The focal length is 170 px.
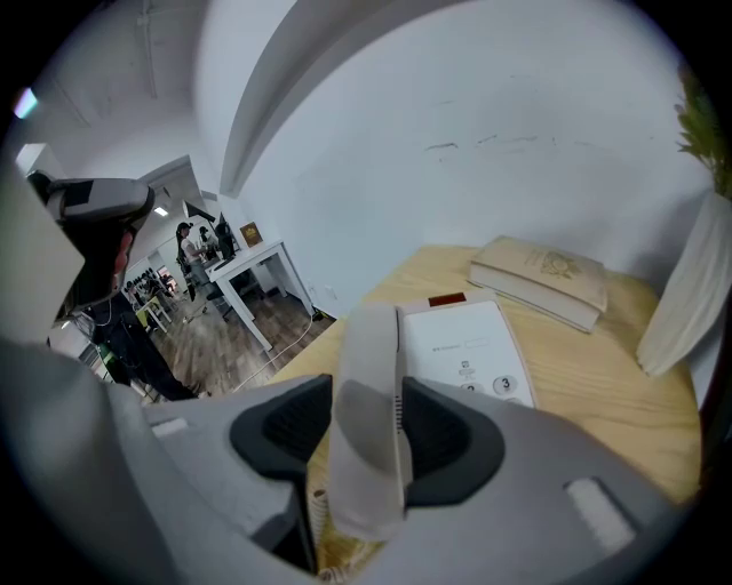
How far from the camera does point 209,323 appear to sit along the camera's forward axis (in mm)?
2314

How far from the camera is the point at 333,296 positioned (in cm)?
120.9

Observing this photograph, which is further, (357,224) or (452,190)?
(357,224)

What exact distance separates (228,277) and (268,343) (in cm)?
70.6

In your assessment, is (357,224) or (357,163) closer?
(357,163)

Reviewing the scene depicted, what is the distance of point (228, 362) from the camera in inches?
57.23

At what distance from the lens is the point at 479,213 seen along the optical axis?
0.36 meters

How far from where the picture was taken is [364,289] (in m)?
0.89

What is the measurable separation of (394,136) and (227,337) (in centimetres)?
259.5

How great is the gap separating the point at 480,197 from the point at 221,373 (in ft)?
7.45

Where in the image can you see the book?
(542, 273)

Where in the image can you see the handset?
[370,424]

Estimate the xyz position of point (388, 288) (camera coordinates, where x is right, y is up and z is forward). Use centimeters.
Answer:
(4.7, 0.7, 36.6)

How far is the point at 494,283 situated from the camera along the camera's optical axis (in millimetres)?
252

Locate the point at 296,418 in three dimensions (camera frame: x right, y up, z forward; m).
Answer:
(-0.036, -0.066, 0.074)

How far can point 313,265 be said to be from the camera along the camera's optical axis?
1.15 m

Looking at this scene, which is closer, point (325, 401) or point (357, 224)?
point (325, 401)

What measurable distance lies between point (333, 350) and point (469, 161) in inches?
19.05

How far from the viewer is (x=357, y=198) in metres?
0.58
